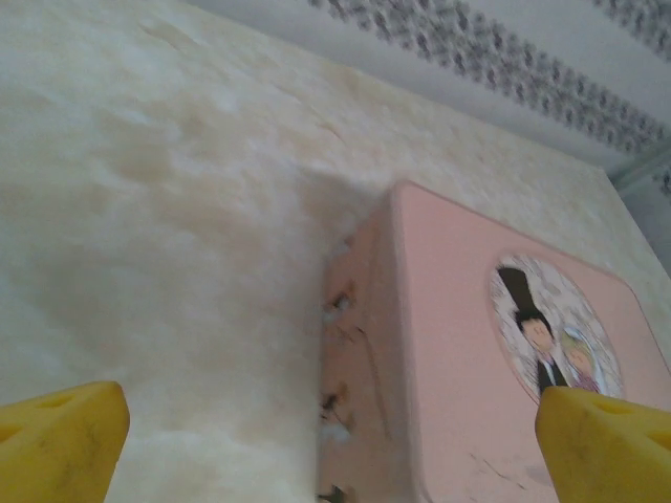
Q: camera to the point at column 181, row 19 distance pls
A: 35.8 cm
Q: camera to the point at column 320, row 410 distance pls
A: 24.2 cm
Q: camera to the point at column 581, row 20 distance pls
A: 48.2 cm
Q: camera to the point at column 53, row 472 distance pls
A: 7.1 cm
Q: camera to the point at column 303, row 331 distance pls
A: 26.4 cm
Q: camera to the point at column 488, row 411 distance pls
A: 19.0 cm
